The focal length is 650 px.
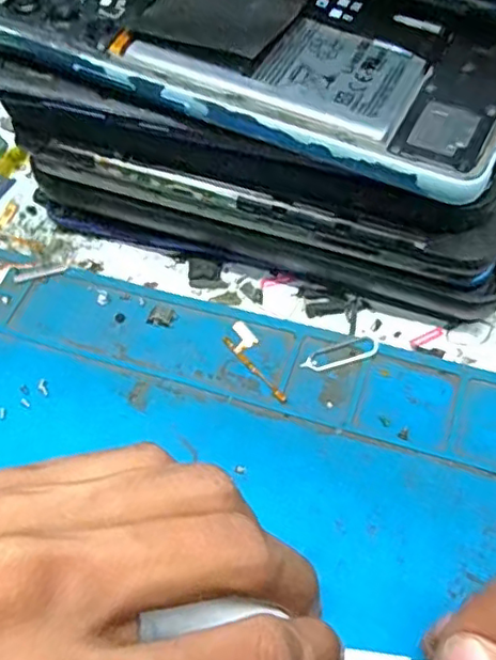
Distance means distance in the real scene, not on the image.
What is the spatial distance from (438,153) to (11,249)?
169 millimetres

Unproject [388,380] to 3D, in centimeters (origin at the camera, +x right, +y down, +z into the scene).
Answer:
(4.5, 1.7, 20.7)

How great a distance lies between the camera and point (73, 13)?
196 mm

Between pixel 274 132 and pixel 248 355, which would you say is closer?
pixel 274 132

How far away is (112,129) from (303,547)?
13.6 cm

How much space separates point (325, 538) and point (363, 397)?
47 millimetres

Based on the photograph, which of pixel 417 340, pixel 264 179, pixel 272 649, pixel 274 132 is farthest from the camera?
pixel 417 340

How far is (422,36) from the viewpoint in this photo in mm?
187

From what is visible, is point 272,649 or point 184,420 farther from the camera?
point 184,420

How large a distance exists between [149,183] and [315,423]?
0.307 feet

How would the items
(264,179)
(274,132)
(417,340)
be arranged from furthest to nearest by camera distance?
(417,340) → (264,179) → (274,132)

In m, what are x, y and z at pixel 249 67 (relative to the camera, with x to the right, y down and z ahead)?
(0.001, -0.071, 0.180)

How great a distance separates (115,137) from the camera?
202 mm

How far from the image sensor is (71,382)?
0.22 m

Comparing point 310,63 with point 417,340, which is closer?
point 310,63

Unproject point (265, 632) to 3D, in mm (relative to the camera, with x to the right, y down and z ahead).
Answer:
(3, 57, 118)

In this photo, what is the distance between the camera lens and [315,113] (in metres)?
0.17

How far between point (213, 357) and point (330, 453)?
0.05 m

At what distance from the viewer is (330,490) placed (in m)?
0.19

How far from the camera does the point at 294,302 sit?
0.23 metres

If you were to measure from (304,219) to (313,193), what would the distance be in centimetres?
1.0

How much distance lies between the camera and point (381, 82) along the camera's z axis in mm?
177

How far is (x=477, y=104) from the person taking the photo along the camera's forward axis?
171 millimetres
